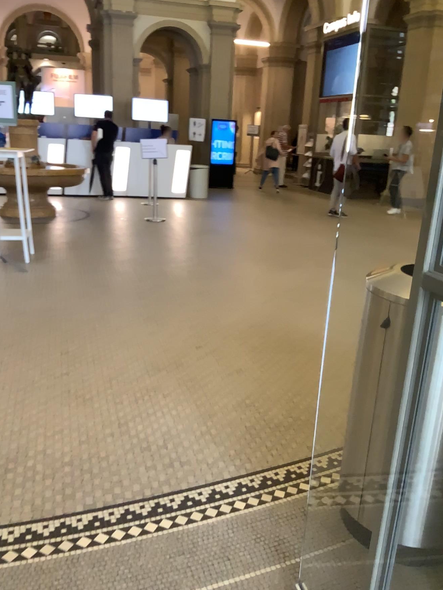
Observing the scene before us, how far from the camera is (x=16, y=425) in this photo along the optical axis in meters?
2.70

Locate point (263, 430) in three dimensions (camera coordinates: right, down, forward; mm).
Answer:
(217, 700, 2765)

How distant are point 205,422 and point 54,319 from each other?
1.88 meters

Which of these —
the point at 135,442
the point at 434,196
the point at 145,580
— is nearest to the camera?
the point at 434,196

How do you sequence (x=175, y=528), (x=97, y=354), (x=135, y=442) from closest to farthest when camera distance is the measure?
(x=175, y=528) < (x=135, y=442) < (x=97, y=354)

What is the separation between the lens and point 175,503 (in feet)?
7.16

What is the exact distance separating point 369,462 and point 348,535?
29 centimetres

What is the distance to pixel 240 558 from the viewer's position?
1.91 meters

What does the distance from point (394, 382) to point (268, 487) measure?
3.20ft

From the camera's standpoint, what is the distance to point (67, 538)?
197cm

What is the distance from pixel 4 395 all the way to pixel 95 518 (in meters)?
1.20

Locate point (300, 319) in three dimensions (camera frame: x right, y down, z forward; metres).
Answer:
(0.66, 0.21, 4.45)

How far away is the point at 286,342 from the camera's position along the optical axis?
156 inches

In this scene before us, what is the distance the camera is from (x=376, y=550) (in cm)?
153

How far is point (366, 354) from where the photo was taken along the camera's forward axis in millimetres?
1953

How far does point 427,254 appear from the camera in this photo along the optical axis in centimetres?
129

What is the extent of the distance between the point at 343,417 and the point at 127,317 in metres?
2.09

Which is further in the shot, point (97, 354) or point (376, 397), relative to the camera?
point (97, 354)

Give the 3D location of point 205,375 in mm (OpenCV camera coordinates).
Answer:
(-100, 504, 3371)

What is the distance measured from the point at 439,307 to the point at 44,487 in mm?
1719

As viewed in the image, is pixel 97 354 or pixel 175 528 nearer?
pixel 175 528

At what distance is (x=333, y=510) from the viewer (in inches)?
86.4

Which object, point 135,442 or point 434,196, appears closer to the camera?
point 434,196
